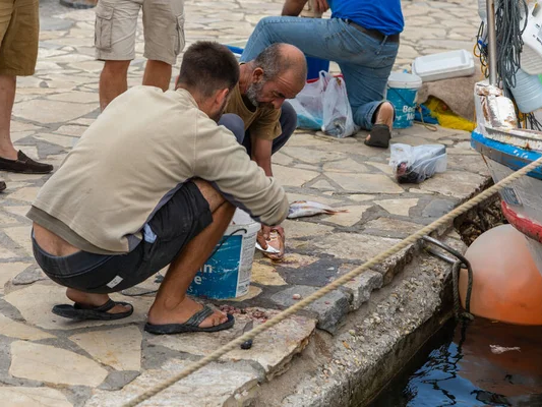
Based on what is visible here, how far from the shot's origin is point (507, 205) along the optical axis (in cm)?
745

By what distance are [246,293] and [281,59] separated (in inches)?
44.0

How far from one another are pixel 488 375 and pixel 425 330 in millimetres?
504

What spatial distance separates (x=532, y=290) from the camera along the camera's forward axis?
8351 millimetres

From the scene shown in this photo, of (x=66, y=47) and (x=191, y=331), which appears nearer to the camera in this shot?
(x=191, y=331)

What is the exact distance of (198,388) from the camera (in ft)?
18.1

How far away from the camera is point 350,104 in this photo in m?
11.7

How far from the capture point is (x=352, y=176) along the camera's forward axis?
10.2 metres

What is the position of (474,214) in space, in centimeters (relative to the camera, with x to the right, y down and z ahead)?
(137, 7, 1004)

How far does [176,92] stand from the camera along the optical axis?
5812 millimetres

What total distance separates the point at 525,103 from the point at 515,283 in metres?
1.10

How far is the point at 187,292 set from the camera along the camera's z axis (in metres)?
6.71

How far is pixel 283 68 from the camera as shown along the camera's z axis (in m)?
7.01

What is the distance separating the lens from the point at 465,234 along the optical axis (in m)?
9.78

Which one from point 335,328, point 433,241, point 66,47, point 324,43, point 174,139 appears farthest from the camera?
point 66,47

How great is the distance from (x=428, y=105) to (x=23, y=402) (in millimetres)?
8095

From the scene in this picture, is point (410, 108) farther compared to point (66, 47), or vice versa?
point (66, 47)

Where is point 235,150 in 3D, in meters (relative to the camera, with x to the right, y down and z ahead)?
(-0.14, -0.20, 5.70)

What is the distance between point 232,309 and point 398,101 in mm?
5835

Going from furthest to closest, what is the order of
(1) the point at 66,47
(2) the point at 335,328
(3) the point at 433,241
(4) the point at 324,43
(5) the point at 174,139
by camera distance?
(1) the point at 66,47, (4) the point at 324,43, (3) the point at 433,241, (2) the point at 335,328, (5) the point at 174,139

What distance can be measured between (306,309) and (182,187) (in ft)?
3.90

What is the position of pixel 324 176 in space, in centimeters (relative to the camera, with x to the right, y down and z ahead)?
(37, -18, 1014)

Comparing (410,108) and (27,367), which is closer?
(27,367)
